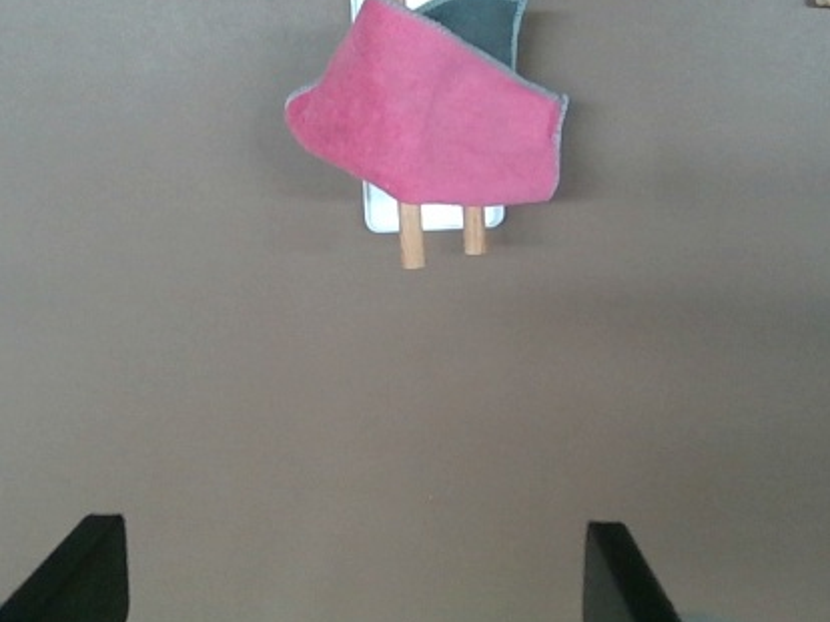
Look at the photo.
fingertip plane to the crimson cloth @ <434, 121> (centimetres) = 31.2
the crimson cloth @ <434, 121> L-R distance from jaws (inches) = 1.0 to the right
